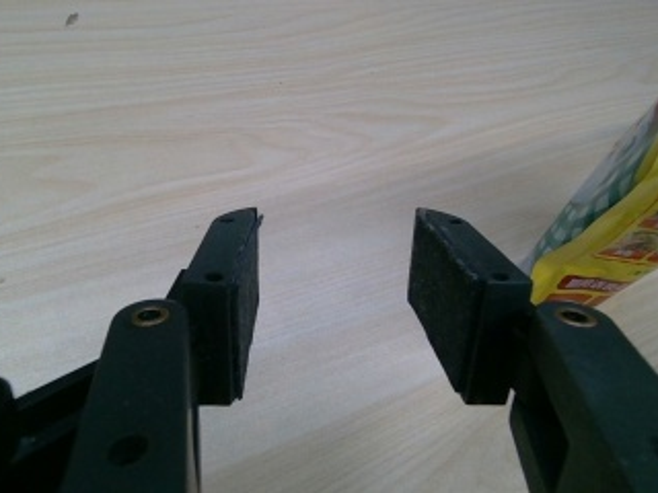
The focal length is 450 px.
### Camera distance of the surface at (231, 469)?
5.2 in

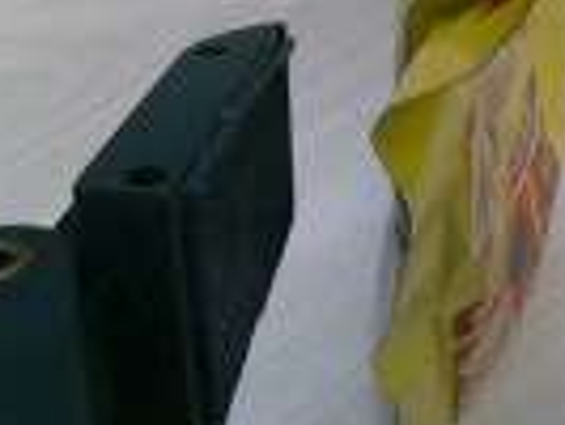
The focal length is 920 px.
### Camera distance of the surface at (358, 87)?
8.3 in

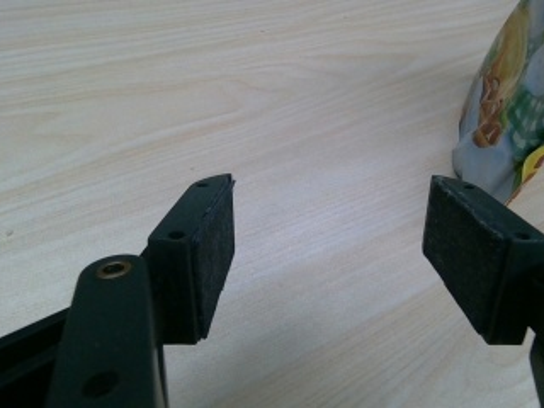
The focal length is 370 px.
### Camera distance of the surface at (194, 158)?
6.9 in

